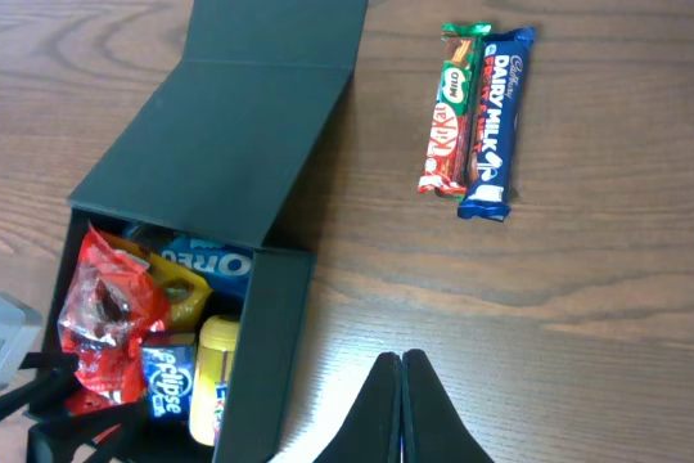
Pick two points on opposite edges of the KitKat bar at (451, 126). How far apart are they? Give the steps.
Real size ≈ 13.2 cm
Endpoints: (441, 194), (466, 26)
Apparent size = √((466 − 441)² + (194 − 26)²) = 170 px
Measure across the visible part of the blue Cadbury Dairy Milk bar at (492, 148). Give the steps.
Real size ≈ 14.1 cm
Endpoints: (482, 217), (510, 31)
Apparent size = √((510 − 482)² + (217 − 31)²) = 188 px
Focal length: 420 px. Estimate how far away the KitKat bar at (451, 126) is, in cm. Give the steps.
Depth = focal length × real size / apparent size = 420 × 13.2 / 170 = 32.6 cm
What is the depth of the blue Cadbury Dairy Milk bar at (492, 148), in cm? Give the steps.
Depth = focal length × real size / apparent size = 420 × 14.1 / 188 = 31.5 cm
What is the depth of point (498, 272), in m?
0.313
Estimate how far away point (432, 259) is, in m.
0.330
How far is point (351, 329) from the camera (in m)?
0.346
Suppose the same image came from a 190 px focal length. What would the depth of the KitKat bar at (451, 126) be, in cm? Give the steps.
Depth = focal length × real size / apparent size = 190 × 13.2 / 170 = 14.8 cm
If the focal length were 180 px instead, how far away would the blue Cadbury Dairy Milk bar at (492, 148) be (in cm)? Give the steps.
Depth = focal length × real size / apparent size = 180 × 14.1 / 188 = 13.5 cm
